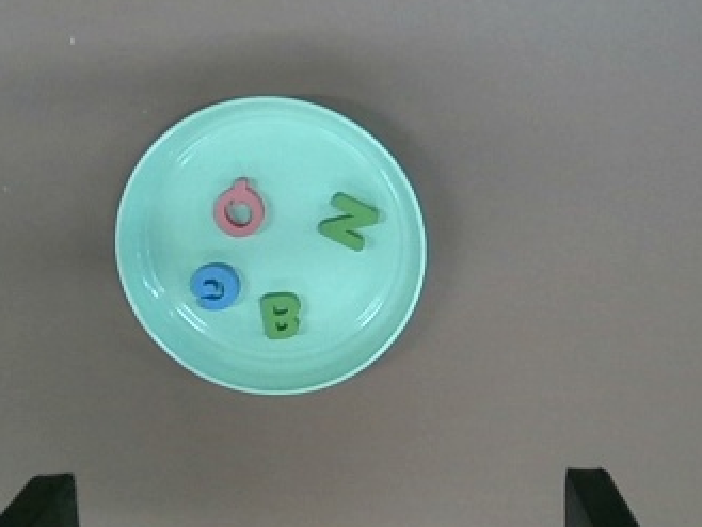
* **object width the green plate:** 200mm
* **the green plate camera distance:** 541mm
